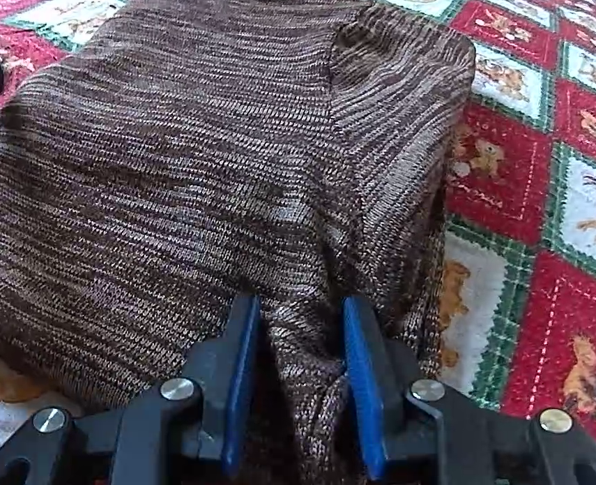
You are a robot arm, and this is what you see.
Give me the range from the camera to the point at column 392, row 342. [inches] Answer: 3.7 inches from the camera.
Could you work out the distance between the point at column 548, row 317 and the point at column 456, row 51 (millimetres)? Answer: About 137 millimetres, straight-line.
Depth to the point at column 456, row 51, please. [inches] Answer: The depth is 7.6 inches.
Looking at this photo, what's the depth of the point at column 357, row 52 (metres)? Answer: Looks like 0.184 metres.
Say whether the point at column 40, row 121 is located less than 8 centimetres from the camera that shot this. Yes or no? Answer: No
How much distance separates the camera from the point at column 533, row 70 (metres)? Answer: I'd estimate 0.259 metres.
